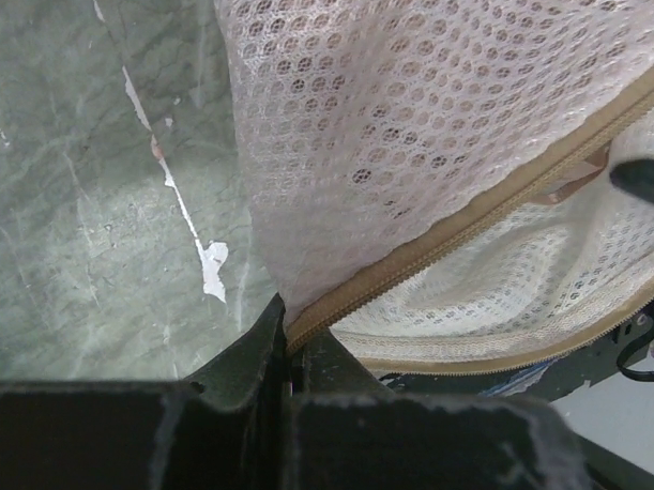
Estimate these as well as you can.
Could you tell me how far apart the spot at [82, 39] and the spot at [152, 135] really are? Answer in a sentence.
Measured point to point, the spot at [82, 39] and the spot at [152, 135] are 4.1 cm apart.

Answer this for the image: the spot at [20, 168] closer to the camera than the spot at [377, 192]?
nope

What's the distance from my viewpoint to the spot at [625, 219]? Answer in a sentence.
The camera sees the spot at [625, 219] at a depth of 16.6 cm.

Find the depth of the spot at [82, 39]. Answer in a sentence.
The range from the camera to the spot at [82, 39] is 16.2 cm.

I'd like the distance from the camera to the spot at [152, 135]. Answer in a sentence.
The distance from the camera to the spot at [152, 135] is 18.4 cm.

